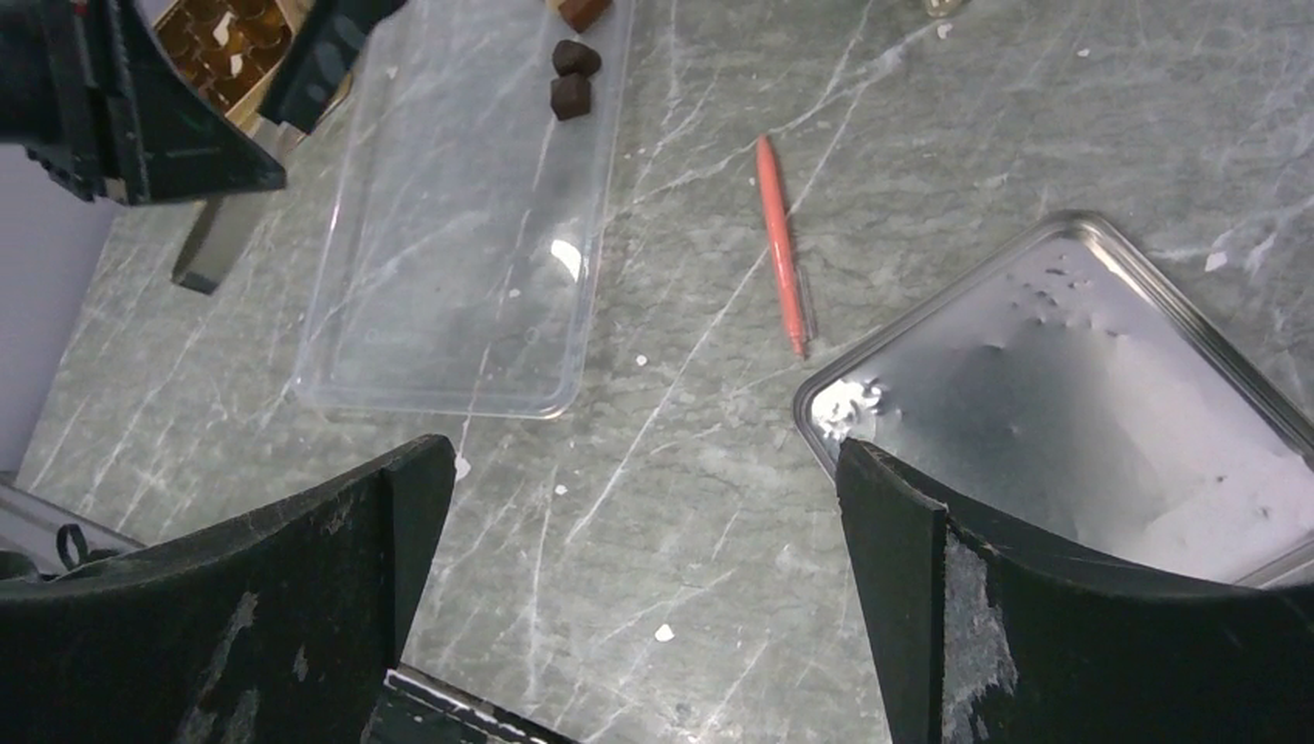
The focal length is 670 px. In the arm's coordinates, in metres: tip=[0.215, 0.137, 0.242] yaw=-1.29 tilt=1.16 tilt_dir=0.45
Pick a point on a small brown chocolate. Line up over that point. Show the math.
Small brown chocolate: pixel (572, 89)
Going straight down, the gripper lands at: (829, 508)
Error right in the picture ~ -0.158 m
Error up in the picture ~ 0.293 m
Picture right, in the arm's axes = (cos(yaw), sin(yaw)) = (cos(-1.29), sin(-1.29)) = (0.277, -0.961)
Picture up, in the arm's axes = (-sin(yaw), cos(yaw)) = (0.961, 0.277)
Move = error right * picture right + error up * picture up = -0.158 * (0.277, -0.961) + 0.293 * (0.961, 0.277) = (0.238, 0.233) m
New position = tip + move = (0.215, 0.137) + (0.238, 0.233) = (0.453, 0.370) m
Distance to move = sqrt(0.238**2 + 0.233**2) = 0.333 m
Lined up already (within 0.02 m)? 0.333 >= 0.02, so no
